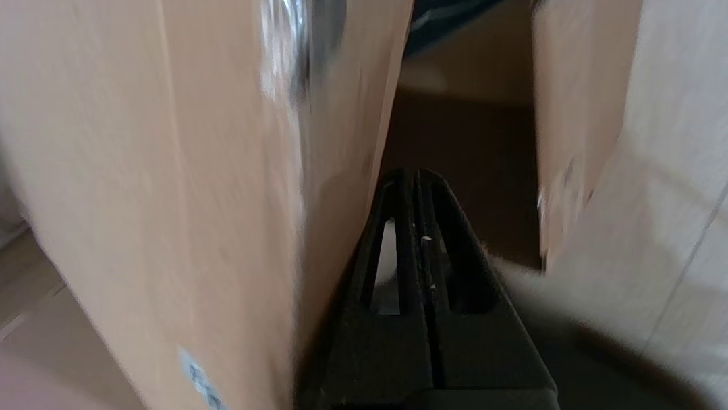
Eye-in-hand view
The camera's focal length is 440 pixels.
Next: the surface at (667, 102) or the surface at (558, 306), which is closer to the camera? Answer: The surface at (667, 102)
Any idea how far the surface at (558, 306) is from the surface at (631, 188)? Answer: Around 189 millimeters
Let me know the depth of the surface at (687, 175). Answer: Around 255 millimeters
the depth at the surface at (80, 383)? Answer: Around 819 millimeters
